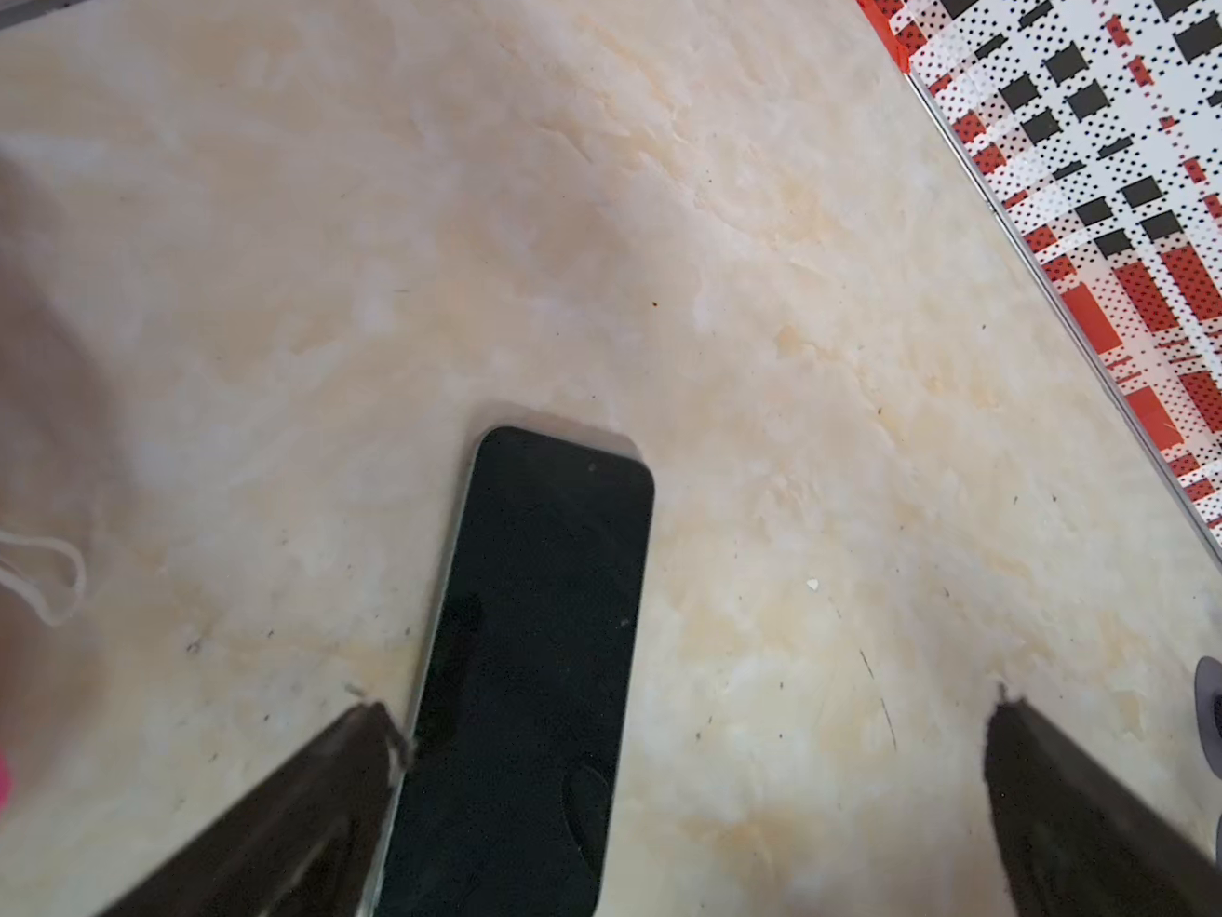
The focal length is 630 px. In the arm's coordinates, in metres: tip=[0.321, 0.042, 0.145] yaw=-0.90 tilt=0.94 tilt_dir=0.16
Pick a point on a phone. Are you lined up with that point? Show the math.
Phone: at (536, 681)
Where the gripper would land, going straight down: (451, 676)
Gap right in the image ≈ 0.028 m
Gap up in the image ≈ -0.003 m
Image right, in the arm's axes = (cos(yaw), sin(yaw)) = (cos(-0.90), sin(-0.90)) = (0.622, -0.783)
Image up, in the arm's axes = (-sin(yaw), cos(yaw)) = (0.783, 0.622)
Move = gap right × image right + gap up × image up = 0.028 × (0.622, -0.783) + (-0.003) × (0.783, 0.622) = (0.015, -0.024) m
New position = tip + move = (0.321, 0.042) + (0.015, -0.024) = (0.336, 0.018) m
Distance to move = √(0.015² + (-0.024)²) = 0.028 m
Lined up (within 0.02 m)? 0.028 ≥ 0.02, so no
